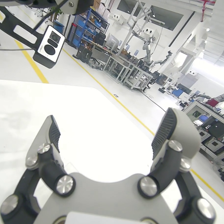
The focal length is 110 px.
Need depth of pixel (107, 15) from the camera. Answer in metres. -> approx. 4.316 m
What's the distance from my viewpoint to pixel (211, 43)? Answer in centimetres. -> approx. 490.0 cm
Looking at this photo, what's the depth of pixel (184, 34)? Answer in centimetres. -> approx. 515.0 cm
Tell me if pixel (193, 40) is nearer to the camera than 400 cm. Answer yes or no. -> no
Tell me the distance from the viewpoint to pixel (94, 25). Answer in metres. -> approx. 4.334 m
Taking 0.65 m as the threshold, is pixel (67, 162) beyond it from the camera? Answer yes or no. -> no
